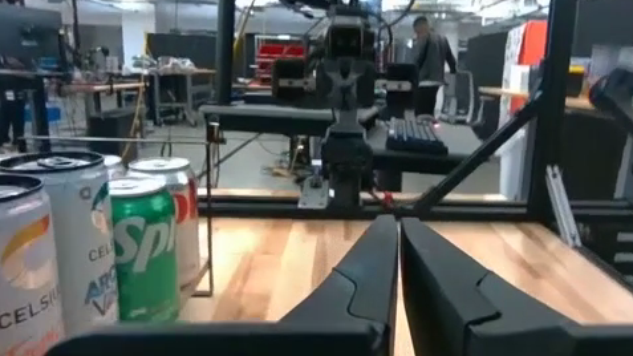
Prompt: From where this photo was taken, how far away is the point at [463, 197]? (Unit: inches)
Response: Roughly 33.6 inches from the viewpoint.

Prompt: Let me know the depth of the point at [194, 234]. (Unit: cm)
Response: The camera is 43.8 centimeters from the point at [194, 234].

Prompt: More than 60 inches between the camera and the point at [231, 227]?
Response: no

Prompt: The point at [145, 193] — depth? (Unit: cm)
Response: Its depth is about 34.9 centimeters.

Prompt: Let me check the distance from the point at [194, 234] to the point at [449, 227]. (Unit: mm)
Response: Approximately 463 millimeters.

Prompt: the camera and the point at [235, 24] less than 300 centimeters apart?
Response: yes

